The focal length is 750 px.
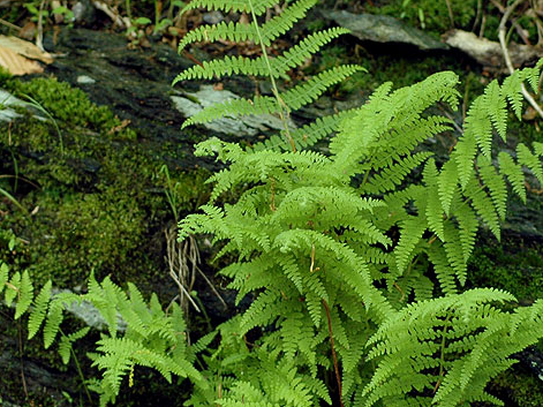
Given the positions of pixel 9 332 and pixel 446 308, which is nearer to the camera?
pixel 446 308

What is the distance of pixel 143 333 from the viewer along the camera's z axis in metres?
3.47

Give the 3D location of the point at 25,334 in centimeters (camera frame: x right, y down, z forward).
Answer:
(-129, 69, 388)

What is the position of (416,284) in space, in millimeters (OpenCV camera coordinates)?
(671, 375, 3541)

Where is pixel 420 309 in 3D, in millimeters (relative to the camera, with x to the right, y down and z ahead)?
(561, 402, 2894)

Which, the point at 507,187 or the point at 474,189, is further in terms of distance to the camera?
the point at 507,187

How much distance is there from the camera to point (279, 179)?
131 inches

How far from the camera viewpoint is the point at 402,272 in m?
3.49

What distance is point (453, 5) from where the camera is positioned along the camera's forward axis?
5.12 metres

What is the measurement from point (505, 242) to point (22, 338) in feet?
8.54

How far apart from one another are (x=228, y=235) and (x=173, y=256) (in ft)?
3.55

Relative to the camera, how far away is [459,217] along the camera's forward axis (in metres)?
3.52

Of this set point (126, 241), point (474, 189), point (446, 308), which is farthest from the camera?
point (126, 241)

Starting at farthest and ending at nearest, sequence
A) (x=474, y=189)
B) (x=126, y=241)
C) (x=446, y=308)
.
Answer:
(x=126, y=241) → (x=474, y=189) → (x=446, y=308)

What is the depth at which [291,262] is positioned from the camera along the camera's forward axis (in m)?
3.22

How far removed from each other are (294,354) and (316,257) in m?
0.48

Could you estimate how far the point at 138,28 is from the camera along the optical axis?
16.3 ft

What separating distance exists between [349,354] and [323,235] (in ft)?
2.10

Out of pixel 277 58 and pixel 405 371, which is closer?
pixel 405 371

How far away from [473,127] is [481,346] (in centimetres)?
93

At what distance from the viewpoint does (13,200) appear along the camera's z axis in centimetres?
421

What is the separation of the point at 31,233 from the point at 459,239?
229 cm

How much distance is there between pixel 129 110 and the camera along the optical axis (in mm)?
4581
